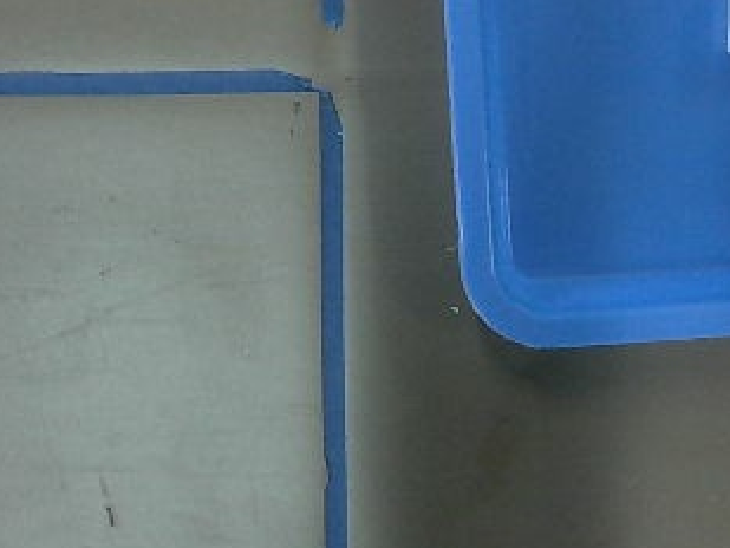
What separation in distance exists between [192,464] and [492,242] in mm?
171

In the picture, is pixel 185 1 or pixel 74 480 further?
pixel 74 480

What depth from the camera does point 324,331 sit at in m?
0.493

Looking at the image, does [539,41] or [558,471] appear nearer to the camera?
[539,41]

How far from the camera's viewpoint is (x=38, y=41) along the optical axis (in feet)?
1.553

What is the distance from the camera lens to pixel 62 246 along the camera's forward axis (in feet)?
1.598

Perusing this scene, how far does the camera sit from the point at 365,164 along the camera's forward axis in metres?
0.481

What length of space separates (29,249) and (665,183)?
28.3cm

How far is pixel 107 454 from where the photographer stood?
502 mm

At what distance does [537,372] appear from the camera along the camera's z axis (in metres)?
0.495

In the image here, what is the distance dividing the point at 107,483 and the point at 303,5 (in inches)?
9.16

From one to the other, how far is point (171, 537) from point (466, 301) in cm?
17.3

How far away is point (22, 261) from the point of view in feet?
1.601

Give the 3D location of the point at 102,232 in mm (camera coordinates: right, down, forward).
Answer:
(-116, -19, 486)

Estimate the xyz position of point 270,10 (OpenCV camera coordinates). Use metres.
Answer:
(-0.041, -0.115, 0.471)

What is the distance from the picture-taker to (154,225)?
1.593ft

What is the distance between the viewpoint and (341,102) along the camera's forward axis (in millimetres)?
477

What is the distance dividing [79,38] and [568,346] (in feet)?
0.816

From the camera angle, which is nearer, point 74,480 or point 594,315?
point 594,315

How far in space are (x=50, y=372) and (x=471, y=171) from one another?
21.0cm

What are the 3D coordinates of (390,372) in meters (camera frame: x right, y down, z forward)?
(0.012, 0.044, 0.495)
